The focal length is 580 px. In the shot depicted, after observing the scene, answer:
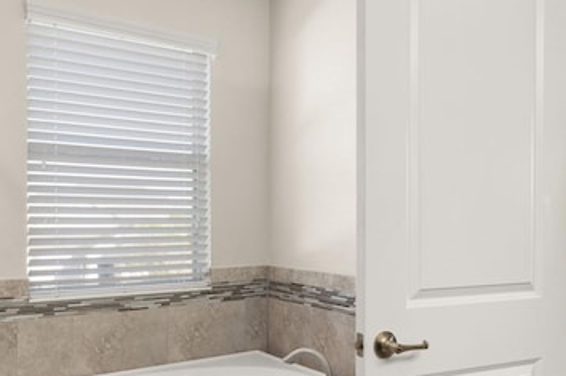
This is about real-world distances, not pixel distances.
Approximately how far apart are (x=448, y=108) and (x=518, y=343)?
73cm

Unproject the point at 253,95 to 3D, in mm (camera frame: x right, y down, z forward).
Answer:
(-171, -510, 3251)

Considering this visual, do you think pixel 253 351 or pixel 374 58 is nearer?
pixel 374 58

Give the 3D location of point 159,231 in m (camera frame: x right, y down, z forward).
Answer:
(-0.63, 0.22, 2.87)

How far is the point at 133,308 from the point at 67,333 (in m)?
0.34

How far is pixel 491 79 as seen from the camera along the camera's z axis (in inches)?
68.6

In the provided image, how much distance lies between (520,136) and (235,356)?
6.19ft

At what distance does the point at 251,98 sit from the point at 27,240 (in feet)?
4.69

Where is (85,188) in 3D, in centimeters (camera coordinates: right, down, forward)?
(-93, 0, 264)

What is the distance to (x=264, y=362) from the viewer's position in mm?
2939

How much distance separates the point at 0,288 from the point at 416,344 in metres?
1.77

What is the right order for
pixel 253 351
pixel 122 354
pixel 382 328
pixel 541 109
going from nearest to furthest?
pixel 382 328
pixel 541 109
pixel 122 354
pixel 253 351

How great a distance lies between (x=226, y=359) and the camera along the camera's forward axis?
9.77ft

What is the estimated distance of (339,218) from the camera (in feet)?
9.31

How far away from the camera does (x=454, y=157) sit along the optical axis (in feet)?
5.48

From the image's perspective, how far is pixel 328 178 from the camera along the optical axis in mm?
2913

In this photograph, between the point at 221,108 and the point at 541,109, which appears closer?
the point at 541,109

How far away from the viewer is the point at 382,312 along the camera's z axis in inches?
60.4

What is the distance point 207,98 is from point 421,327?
6.21ft

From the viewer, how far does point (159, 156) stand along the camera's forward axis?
2.90 metres

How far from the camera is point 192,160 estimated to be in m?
3.02

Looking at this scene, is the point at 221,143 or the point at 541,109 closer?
the point at 541,109

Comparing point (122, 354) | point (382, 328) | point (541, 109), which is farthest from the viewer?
point (122, 354)
